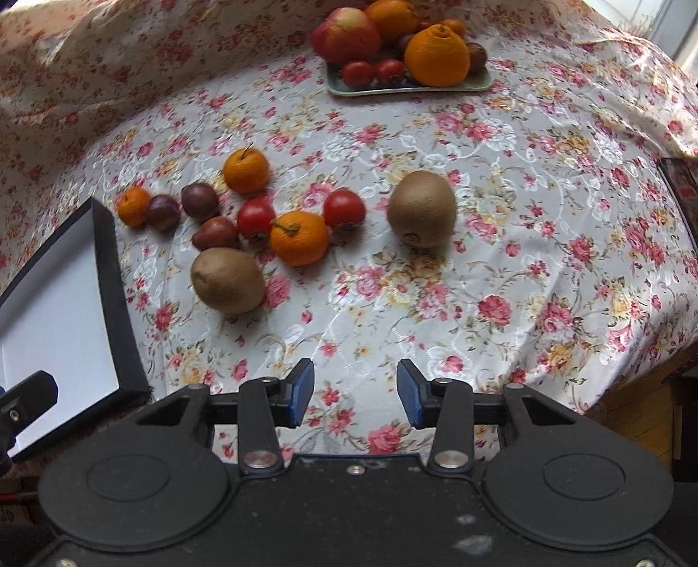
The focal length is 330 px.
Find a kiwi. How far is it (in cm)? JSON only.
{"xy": [422, 201], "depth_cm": 21.7}
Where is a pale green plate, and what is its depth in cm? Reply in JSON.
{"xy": [478, 81], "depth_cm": 29.5}
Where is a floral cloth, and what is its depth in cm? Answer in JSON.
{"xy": [561, 286], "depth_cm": 23.0}
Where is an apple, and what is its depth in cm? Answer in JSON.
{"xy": [347, 36], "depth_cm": 26.2}
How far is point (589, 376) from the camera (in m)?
0.207
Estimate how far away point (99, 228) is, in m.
0.252
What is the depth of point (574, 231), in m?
0.242
